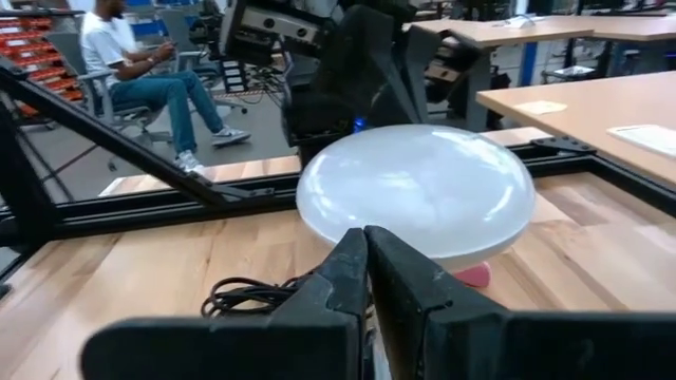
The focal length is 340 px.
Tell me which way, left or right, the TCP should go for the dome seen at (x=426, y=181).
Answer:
Right
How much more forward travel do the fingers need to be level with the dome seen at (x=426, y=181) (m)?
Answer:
0.039 m
